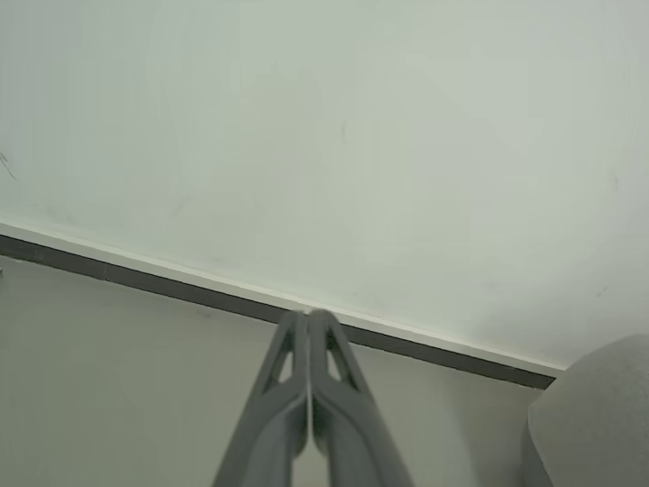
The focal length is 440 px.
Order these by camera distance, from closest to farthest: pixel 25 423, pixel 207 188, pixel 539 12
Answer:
pixel 25 423 < pixel 539 12 < pixel 207 188

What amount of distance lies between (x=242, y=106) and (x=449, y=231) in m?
0.38

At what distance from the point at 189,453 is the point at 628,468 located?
535 mm

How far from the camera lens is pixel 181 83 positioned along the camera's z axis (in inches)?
23.47

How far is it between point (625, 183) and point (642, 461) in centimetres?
41.6

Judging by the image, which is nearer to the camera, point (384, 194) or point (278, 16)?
point (278, 16)

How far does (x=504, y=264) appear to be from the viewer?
774 millimetres

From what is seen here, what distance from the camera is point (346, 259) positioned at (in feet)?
2.47

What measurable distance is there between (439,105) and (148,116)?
402 millimetres

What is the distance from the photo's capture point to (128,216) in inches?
27.18

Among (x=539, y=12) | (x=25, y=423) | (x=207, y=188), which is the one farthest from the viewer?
(x=207, y=188)

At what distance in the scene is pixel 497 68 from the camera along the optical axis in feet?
2.00

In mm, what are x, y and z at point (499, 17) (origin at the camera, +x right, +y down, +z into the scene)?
(217, -279, 580)

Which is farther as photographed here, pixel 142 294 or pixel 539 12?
pixel 142 294

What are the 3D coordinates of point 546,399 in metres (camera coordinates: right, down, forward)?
(0.335, 0.234, 0.652)

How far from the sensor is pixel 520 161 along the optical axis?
0.68m

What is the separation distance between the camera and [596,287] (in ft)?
2.65

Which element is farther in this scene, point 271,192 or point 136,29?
point 271,192

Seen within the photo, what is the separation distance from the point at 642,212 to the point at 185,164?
0.72 m

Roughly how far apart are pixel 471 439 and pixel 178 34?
77.0 centimetres

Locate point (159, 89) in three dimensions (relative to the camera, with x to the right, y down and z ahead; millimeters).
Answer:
(-222, -206, 599)

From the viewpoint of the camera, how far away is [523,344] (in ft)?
2.87

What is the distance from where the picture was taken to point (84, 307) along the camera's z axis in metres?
0.68
